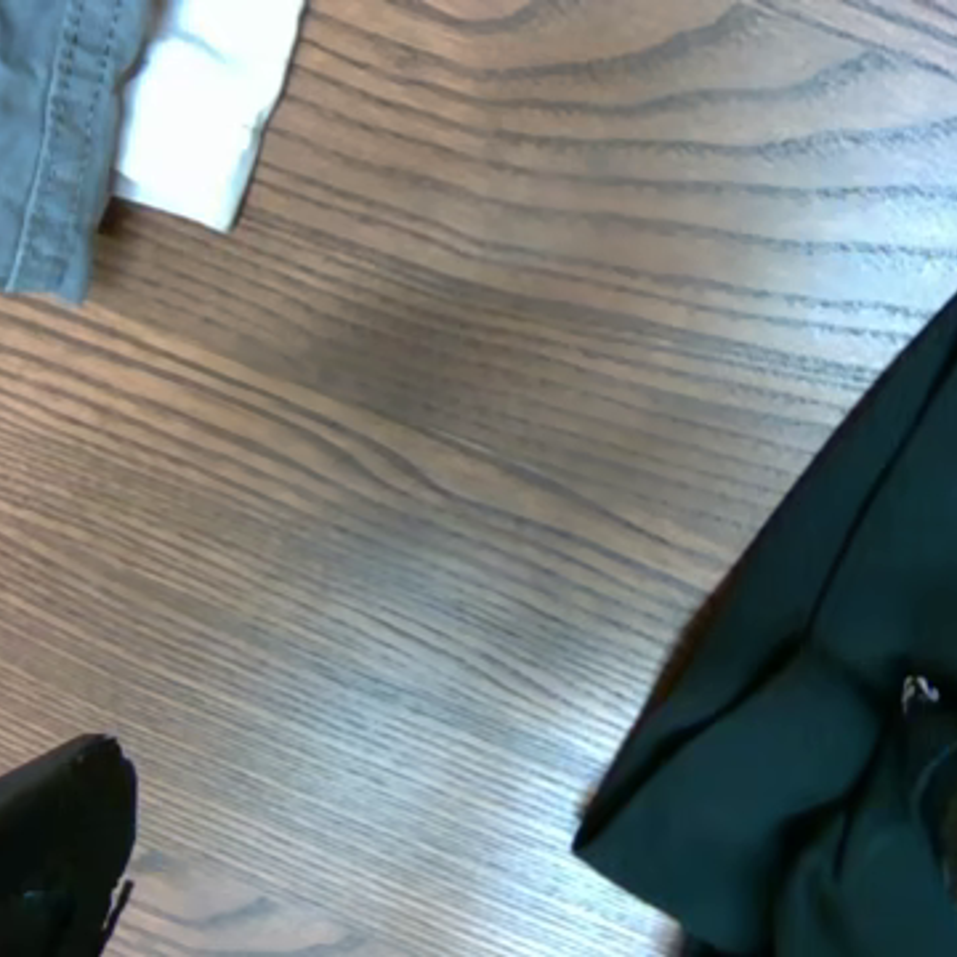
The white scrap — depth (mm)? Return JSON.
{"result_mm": 200}
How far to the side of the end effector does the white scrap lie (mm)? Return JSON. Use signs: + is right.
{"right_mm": -81}
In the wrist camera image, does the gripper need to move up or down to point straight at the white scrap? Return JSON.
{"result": "up"}
